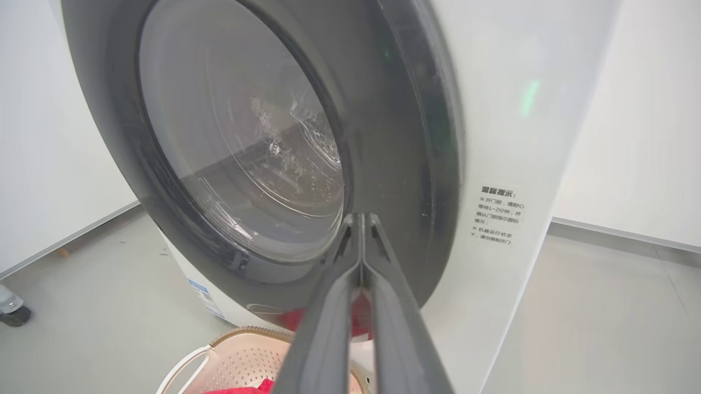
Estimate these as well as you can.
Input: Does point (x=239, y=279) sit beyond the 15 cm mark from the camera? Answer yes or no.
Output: yes
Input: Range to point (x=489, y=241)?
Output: 19.1 cm
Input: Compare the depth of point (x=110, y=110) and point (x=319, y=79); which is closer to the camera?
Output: point (x=319, y=79)
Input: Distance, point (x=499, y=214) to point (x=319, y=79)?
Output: 14.3 cm
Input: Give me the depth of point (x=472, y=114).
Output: 15.4 cm
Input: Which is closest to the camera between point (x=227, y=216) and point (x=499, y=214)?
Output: point (x=499, y=214)
